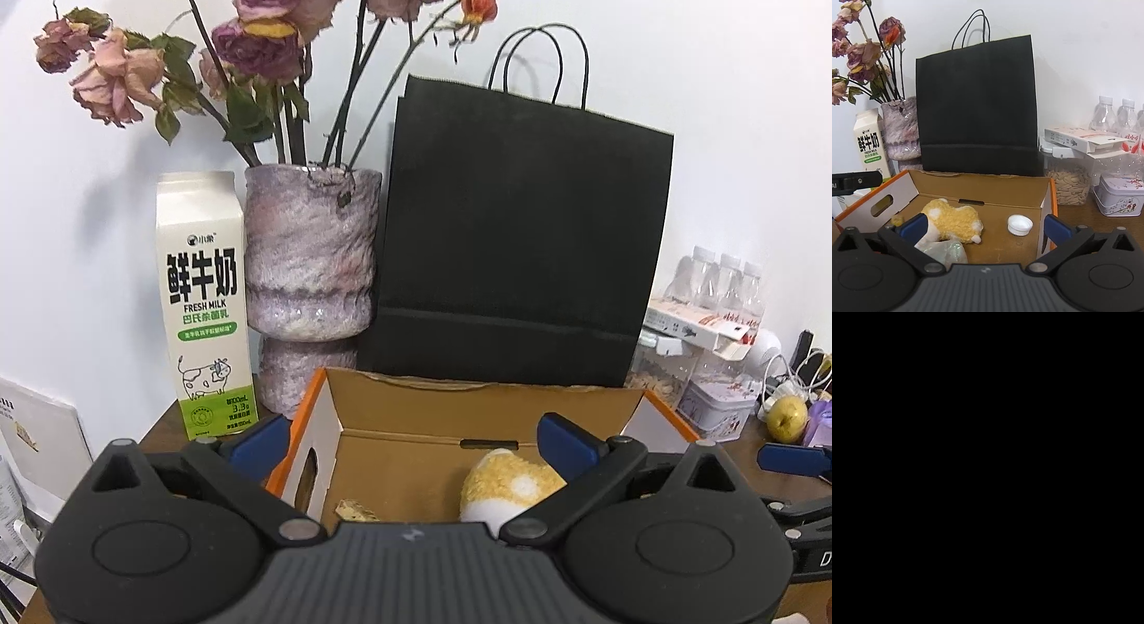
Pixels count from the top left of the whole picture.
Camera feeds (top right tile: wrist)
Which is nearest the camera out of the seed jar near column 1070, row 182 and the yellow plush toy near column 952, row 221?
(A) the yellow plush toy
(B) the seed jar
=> A
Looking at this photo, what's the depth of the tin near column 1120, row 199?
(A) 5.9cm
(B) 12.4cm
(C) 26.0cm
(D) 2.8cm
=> C
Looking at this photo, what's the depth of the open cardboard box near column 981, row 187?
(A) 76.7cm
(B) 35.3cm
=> B
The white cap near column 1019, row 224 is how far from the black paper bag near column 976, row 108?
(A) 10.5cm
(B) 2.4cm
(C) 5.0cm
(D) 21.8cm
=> D
